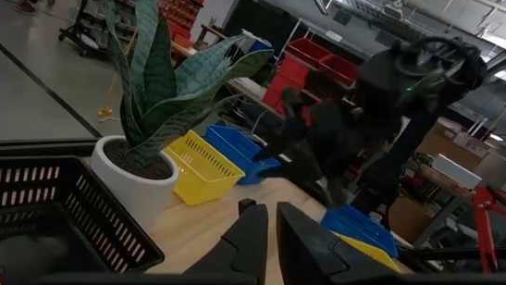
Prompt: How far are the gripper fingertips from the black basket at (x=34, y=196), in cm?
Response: 27.6 cm

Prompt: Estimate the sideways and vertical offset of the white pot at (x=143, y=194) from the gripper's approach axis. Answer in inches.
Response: 4.5 in left / 2.9 in down

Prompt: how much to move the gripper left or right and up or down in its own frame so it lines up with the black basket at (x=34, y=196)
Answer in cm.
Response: 21.4 cm left / 6.9 cm down

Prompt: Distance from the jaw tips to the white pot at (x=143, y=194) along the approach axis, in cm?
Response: 17.5 cm

